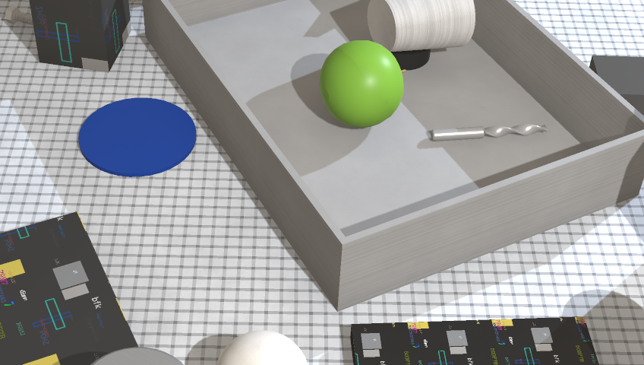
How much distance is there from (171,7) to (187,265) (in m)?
0.263

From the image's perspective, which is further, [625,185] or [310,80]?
[310,80]

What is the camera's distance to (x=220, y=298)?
2.870 ft

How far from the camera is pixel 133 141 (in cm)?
99.9

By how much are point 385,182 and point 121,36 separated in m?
0.313

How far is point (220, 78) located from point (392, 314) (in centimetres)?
25.2

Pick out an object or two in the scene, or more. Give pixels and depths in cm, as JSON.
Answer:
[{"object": "cup", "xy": [421, 23], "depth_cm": 103.3}]

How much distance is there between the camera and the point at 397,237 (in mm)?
846

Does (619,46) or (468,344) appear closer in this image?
(468,344)

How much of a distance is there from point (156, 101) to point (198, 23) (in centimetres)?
13.1

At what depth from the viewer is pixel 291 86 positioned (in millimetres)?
1068

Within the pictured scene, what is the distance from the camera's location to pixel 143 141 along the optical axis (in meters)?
1.001

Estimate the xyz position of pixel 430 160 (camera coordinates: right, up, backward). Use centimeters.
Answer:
(9.6, 2.0, -99.8)

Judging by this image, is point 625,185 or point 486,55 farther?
point 486,55

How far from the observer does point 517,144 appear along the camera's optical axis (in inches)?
40.09

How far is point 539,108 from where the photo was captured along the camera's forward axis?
105.8 cm

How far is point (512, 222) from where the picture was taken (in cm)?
91.0

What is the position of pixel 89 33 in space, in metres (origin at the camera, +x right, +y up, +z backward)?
(-0.217, 0.139, -1.049)
